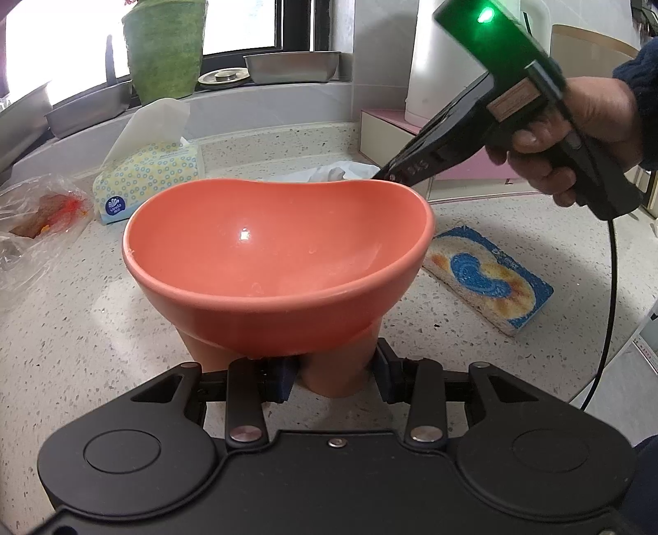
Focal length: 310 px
**Question:** In the actual world, point <425, 102> is how far from point <334, 291>?
A. 32.1 cm
B. 51.6 cm
C. 82.9 cm
D. 133.4 cm
**Answer:** A

**Question:** What's the range from the camera to point <126, 76>?
A. 35.8 cm
B. 79.8 cm
C. 53.5 cm
**Answer:** A

**Question:** When you look at this photo, can you tell me which of the two, point <425, 102> or point <547, 92>, is positioned farther away from the camera that took it?
A. point <425, 102>
B. point <547, 92>
**Answer:** A

**Question:** Do you think point <239, 114> or point <334, 291> is closer to the camera?
A. point <239, 114>
B. point <334, 291>
**Answer:** B

**Question:** I want to know how far point <237, 352> is from the camera.
A. 17.6 cm
B. 9.3 cm
C. 4.9 cm
D. 2.5 cm
**Answer:** B

